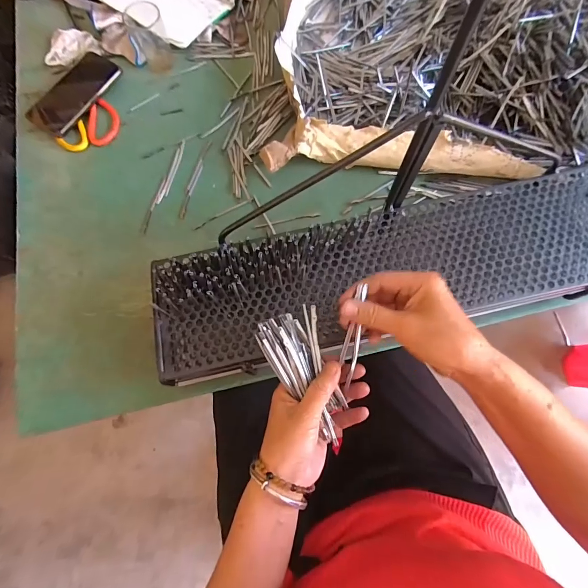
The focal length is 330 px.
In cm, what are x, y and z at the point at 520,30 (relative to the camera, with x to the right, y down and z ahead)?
(33.7, -39.2, 48.1)

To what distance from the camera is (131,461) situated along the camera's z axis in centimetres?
101.0

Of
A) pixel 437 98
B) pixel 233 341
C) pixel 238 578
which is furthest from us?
pixel 233 341

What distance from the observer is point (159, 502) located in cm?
98.5

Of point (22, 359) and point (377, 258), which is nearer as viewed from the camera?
point (377, 258)

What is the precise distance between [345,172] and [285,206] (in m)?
0.110

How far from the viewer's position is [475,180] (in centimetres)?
50.0

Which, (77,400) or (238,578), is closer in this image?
(238,578)

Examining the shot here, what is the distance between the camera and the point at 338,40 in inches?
23.03

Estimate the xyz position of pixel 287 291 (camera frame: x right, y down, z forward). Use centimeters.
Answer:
(-0.7, -0.3, 38.3)

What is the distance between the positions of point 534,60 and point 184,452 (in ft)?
3.925

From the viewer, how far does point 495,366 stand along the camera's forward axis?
258 mm

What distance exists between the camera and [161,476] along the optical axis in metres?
0.997

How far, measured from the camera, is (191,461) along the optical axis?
1023 mm

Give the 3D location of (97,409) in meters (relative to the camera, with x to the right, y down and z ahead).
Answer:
(-0.255, 0.149, 0.438)

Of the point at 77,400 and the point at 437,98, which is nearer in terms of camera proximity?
the point at 437,98

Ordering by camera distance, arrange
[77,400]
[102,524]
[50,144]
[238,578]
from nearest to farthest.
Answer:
1. [238,578]
2. [77,400]
3. [50,144]
4. [102,524]

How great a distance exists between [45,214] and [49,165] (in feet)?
0.279

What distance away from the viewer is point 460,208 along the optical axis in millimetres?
396

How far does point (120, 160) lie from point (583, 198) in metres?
0.659

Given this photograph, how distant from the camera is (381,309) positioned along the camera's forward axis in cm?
28.9

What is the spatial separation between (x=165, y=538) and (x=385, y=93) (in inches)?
48.85

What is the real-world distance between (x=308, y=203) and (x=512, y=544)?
48.8 cm
